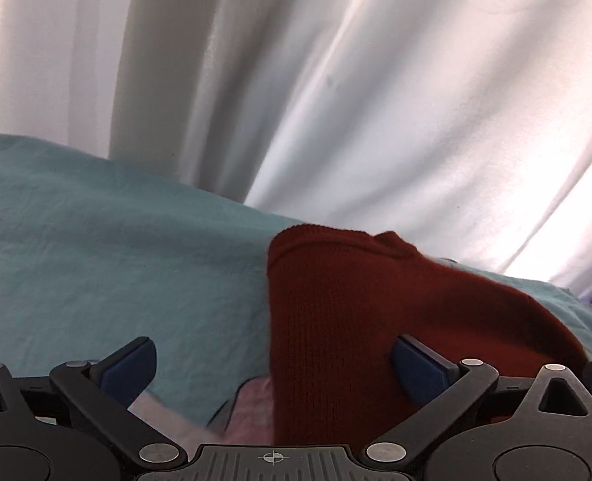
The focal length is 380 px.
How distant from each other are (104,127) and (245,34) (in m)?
0.143

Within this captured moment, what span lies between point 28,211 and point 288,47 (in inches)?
8.57

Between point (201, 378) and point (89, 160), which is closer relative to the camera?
point (201, 378)

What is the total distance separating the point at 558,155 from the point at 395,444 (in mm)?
418

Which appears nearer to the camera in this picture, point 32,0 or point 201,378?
point 201,378

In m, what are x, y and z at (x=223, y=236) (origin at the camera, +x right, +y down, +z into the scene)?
(-0.046, -0.003, 0.245)

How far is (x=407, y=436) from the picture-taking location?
6.7 cm

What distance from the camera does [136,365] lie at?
0.112m

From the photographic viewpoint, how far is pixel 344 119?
0.321m

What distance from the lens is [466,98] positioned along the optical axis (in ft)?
1.022

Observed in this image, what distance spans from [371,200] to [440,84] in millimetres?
138

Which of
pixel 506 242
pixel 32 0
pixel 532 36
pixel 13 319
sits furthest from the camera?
pixel 506 242

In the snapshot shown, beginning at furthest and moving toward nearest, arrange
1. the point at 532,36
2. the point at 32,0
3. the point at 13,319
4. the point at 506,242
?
1. the point at 506,242
2. the point at 532,36
3. the point at 32,0
4. the point at 13,319

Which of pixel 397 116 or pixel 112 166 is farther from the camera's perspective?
pixel 397 116

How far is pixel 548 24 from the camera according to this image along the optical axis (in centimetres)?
25.1

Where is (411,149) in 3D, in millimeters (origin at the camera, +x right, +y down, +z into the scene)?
(110, -86, 350)

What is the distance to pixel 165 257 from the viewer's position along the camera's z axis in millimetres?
223

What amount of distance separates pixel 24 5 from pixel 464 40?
14.04 inches

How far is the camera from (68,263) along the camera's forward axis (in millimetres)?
193

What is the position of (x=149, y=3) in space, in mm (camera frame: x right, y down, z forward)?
(-93, -157, 208)

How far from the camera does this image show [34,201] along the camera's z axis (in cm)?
21.4

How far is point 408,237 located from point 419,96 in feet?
0.566

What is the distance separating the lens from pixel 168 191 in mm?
267
